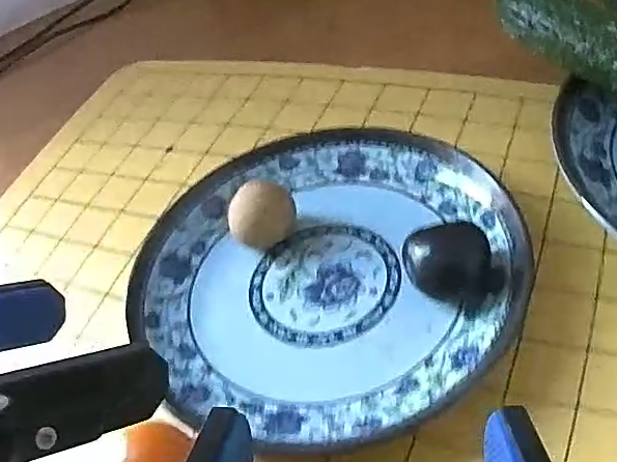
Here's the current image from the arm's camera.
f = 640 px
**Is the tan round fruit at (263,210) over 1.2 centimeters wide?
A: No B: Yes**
B: Yes

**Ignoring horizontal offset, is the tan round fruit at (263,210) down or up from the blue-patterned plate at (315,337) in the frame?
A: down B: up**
B: up

